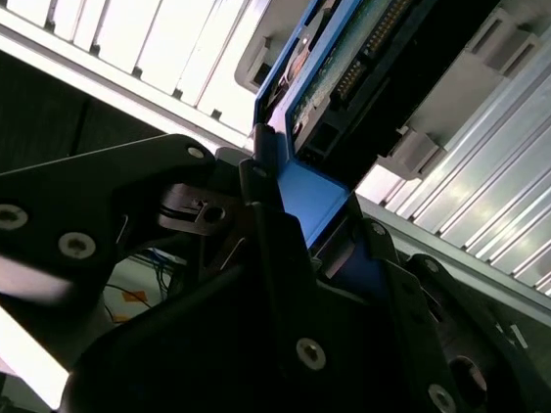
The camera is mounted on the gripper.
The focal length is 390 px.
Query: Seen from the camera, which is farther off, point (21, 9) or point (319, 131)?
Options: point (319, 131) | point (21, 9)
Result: point (21, 9)
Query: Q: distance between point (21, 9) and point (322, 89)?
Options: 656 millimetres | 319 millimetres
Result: 319 millimetres
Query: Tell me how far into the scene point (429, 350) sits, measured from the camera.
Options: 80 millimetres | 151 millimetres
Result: 80 millimetres
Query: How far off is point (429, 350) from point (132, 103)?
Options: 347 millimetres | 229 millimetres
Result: 347 millimetres
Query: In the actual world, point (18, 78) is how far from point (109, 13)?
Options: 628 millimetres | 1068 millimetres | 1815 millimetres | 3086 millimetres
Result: 1068 millimetres
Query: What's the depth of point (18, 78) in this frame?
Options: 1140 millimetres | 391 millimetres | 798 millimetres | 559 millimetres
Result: 1140 millimetres
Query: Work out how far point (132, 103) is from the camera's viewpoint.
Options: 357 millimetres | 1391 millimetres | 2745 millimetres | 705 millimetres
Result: 357 millimetres
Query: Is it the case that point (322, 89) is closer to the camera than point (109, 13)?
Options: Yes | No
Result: Yes
